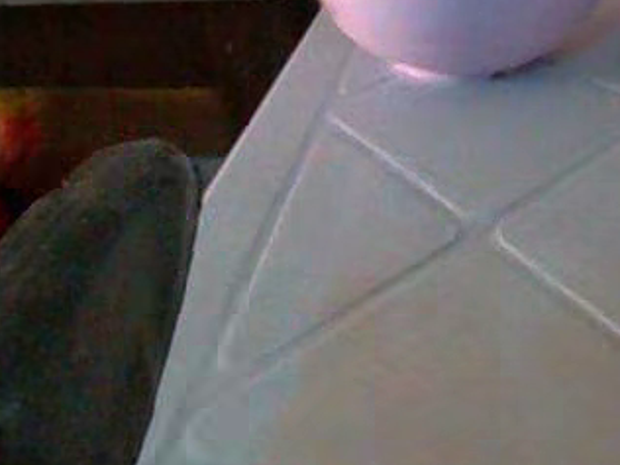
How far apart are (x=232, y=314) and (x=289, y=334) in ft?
0.062

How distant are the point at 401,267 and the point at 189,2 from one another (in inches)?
14.75

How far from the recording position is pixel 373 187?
27.3 cm

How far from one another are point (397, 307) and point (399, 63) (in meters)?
0.171

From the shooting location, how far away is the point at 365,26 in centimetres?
32.2

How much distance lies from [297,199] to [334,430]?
0.104m

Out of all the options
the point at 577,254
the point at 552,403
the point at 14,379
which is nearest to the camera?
the point at 14,379

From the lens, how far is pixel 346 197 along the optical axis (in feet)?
0.882

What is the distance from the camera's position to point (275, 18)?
53.4 cm

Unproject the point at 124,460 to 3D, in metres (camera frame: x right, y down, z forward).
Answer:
(-0.018, 0.022, 0.081)

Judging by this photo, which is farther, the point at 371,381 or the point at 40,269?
the point at 371,381

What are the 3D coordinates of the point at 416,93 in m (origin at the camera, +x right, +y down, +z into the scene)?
(0.045, -0.059, 0.332)

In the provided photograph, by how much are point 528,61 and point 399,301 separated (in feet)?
0.563

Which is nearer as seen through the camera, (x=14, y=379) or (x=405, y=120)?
(x=14, y=379)

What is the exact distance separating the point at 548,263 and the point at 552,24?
0.384 ft

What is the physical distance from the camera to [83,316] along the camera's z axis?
70mm

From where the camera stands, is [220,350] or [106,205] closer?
[106,205]

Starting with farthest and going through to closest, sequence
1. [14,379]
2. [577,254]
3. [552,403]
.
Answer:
[577,254] > [552,403] > [14,379]

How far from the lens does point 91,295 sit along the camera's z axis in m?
0.072

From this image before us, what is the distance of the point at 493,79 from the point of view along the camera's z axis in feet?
1.094

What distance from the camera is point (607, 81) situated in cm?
32.1

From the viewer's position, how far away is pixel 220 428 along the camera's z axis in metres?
0.190

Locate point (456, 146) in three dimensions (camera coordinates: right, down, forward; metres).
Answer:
(0.054, -0.032, 0.290)
